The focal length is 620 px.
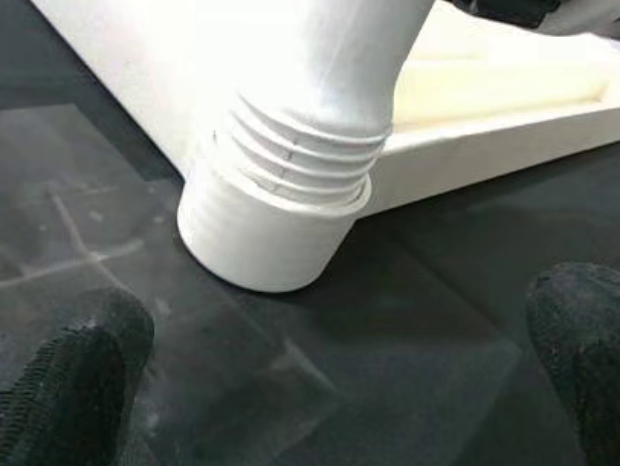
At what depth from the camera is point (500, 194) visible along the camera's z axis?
322 mm

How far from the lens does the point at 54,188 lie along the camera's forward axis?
19.3 centimetres

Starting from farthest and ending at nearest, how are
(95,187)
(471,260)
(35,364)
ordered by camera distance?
(471,260) > (95,187) > (35,364)

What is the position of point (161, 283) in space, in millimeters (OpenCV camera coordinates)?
(-43, 15, 179)

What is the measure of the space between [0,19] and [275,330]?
0.187 meters

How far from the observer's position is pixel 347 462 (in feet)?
0.518

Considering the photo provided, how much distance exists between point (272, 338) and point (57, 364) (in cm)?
10.9

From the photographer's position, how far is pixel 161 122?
0.718ft

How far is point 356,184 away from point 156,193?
75mm

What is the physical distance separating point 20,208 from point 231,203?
0.214 feet

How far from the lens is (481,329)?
0.223 metres

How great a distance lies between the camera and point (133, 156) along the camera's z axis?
0.727 ft

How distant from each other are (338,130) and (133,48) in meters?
0.107

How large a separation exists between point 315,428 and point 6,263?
0.093 metres

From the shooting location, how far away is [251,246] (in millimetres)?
177

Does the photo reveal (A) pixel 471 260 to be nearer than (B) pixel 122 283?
No

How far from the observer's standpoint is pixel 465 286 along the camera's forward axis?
0.788 ft

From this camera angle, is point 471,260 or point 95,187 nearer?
point 95,187

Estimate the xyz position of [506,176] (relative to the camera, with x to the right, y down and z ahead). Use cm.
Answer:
(10.9, -3.1, 34.6)

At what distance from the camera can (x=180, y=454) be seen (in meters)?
0.142

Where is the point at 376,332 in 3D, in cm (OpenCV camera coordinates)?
(2.2, 3.2, 20.0)

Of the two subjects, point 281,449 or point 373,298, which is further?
point 373,298

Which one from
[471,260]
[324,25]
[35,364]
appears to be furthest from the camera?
[471,260]
